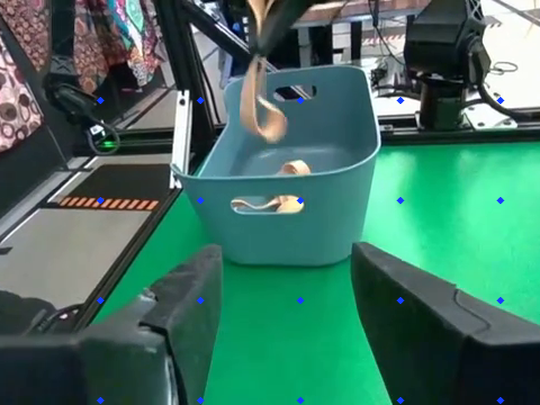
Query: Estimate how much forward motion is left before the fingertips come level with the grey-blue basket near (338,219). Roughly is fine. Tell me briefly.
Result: Roughly 19 cm.
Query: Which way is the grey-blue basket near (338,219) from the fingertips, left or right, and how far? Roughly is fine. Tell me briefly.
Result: Roughly 7 cm right for the grey-blue basket near (338,219).
